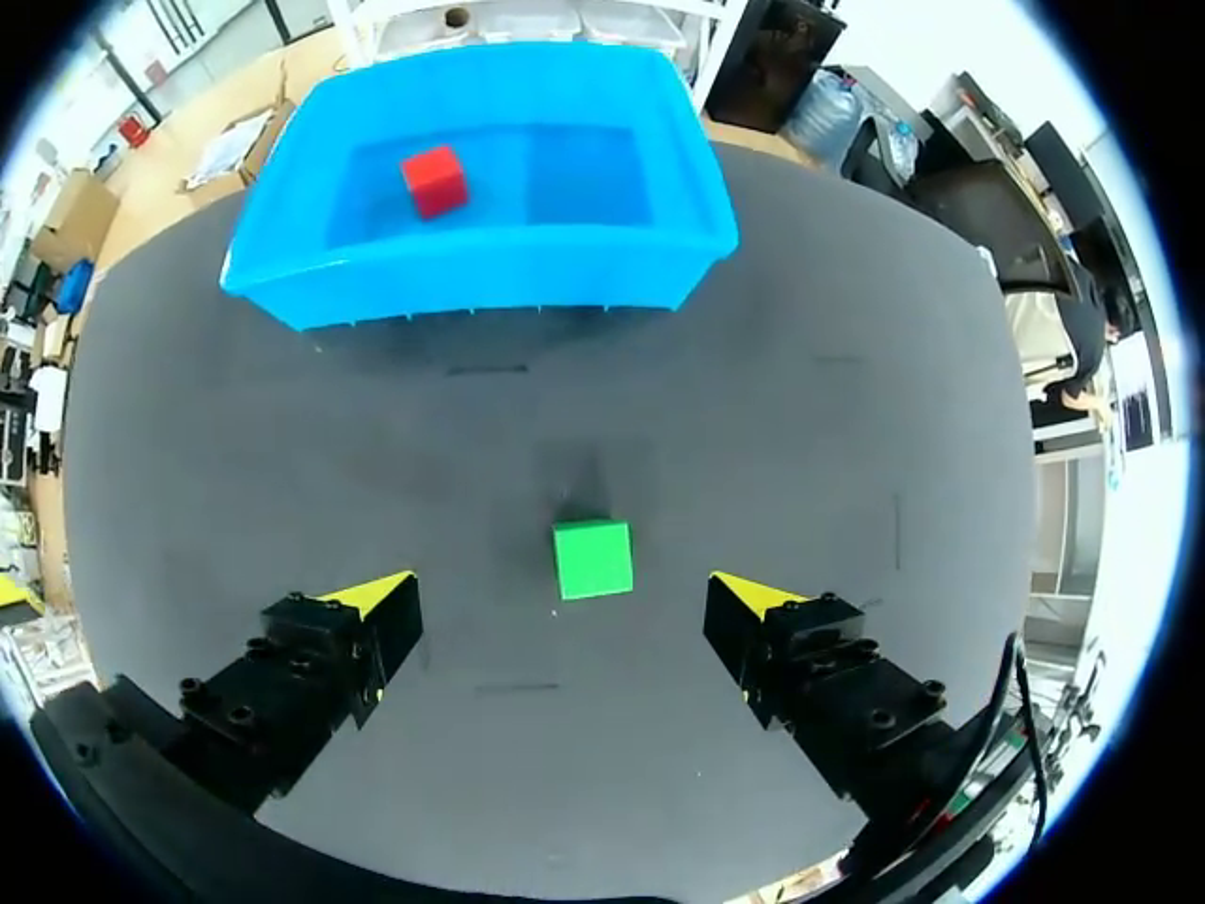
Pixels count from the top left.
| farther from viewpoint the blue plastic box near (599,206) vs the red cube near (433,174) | The blue plastic box |
